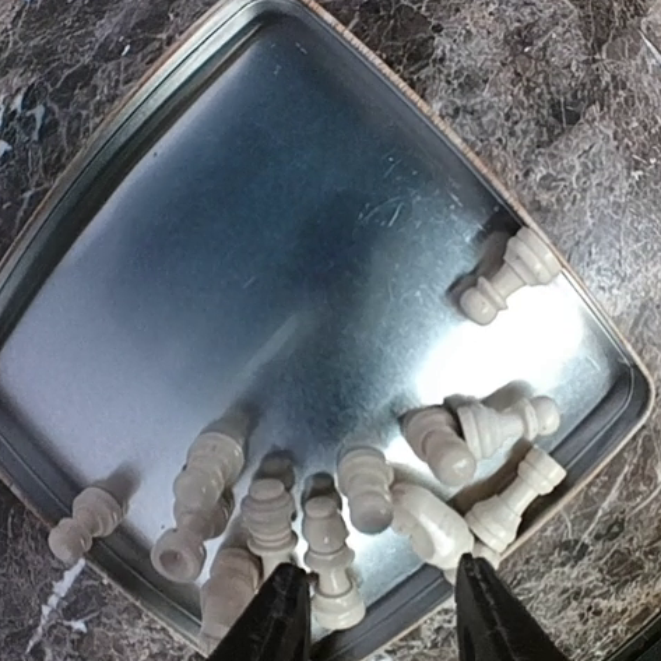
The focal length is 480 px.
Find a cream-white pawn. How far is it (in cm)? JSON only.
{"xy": [531, 263], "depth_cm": 11.4}
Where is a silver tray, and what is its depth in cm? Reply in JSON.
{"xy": [259, 245], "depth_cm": 12.6}
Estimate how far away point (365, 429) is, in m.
0.135
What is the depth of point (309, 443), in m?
0.135
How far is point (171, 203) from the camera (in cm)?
12.3
